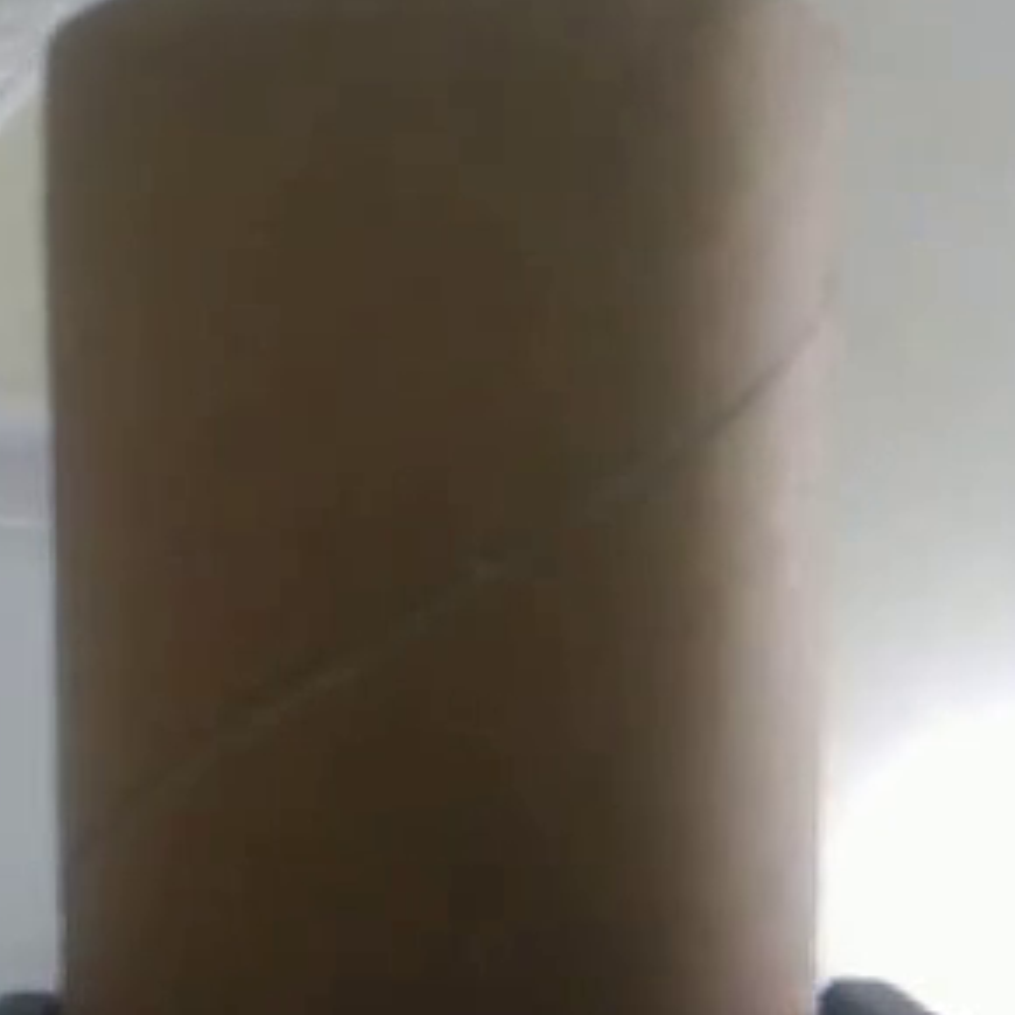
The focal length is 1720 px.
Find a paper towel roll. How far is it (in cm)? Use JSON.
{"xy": [442, 264], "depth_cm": 8.2}
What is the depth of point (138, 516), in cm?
8.9
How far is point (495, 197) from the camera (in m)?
0.08
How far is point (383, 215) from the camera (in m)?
0.08
